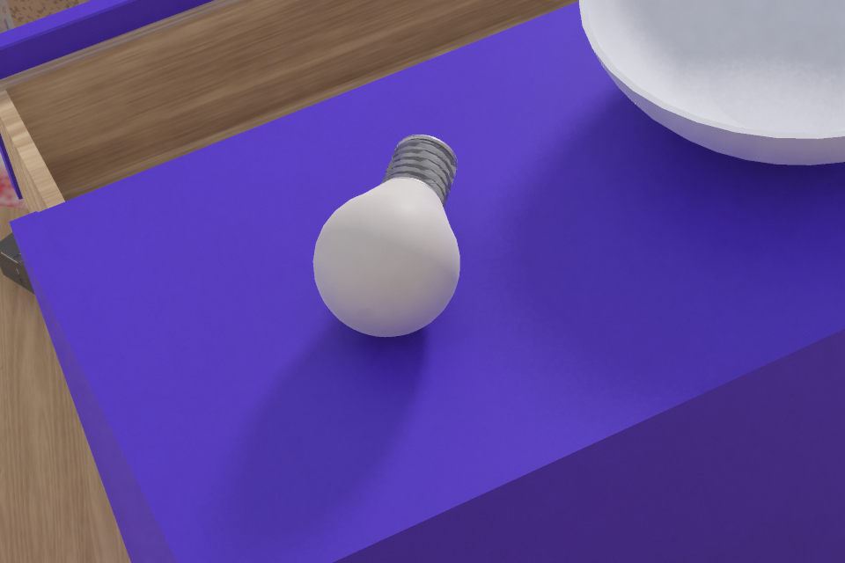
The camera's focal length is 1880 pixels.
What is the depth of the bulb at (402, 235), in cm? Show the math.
Actual size ≈ 4.9 cm
Edge pixels: (318, 238), (453, 234)
Apparent size = sqrt((453 - 318)^2 + (238 - 234)^2) = 135 px
Distance from the camera = focal length * actual size / apparent size = 1880 * 4.9 / 135 = 68.2 cm
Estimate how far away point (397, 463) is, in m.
0.657
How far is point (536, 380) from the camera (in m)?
0.677
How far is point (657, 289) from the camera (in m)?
0.702
